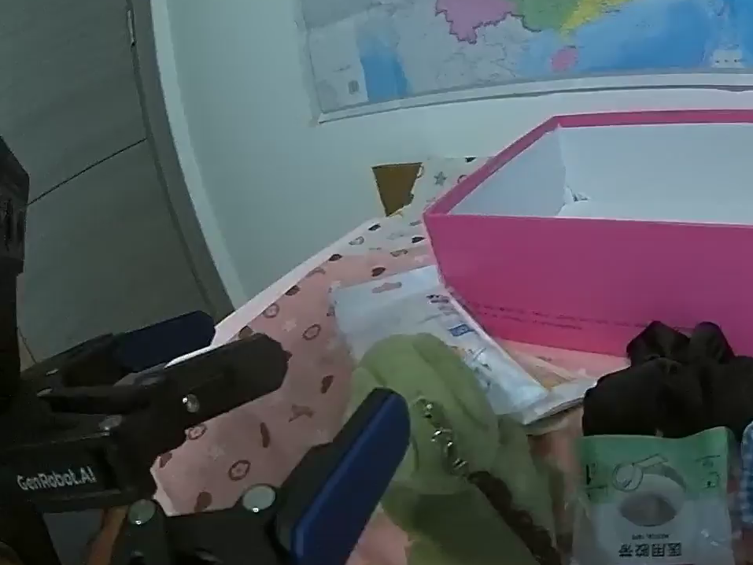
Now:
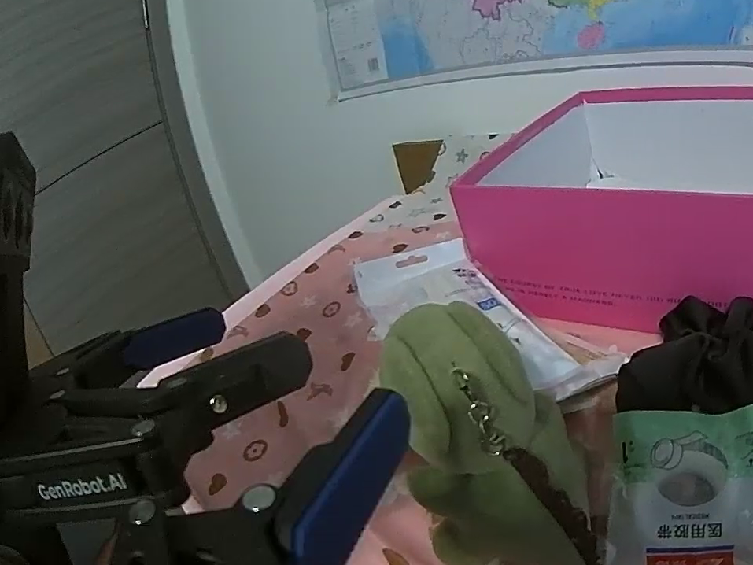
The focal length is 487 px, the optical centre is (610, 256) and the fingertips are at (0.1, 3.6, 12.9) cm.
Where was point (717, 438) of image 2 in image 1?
[676, 461]
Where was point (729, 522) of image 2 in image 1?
[688, 542]
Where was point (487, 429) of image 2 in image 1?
[451, 454]
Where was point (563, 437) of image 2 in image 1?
[528, 460]
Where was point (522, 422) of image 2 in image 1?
[486, 447]
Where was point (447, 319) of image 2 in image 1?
[412, 351]
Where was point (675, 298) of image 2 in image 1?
[642, 323]
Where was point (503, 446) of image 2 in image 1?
[467, 470]
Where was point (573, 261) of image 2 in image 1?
[542, 288]
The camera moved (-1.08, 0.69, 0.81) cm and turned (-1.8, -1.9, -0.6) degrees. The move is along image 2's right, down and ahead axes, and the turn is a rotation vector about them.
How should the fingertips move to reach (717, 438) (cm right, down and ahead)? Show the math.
In image 1: (676, 461)
Lens distortion: too large to triangulate
Depth ≈ 19.5 cm
Right of the camera ≈ 4.6 cm
Down from the camera ≈ 7.8 cm
Offset = (right, down, depth) - fingertips = (4.6, 7.8, 19.5) - (0.1, 3.6, 12.9) = (4.5, 4.2, 6.6) cm
Between the fingers? no
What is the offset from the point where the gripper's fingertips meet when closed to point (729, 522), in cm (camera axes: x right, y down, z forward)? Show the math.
In image 1: (688, 542)
Lens distortion: too large to triangulate
Depth ≈ 17.2 cm
Right of the camera ≈ 4.8 cm
Down from the camera ≈ 10.8 cm
Offset = (right, down, depth) - fingertips = (4.8, 10.8, 17.2) - (0.1, 3.6, 12.9) = (4.7, 7.2, 4.3) cm
Between the fingers? no
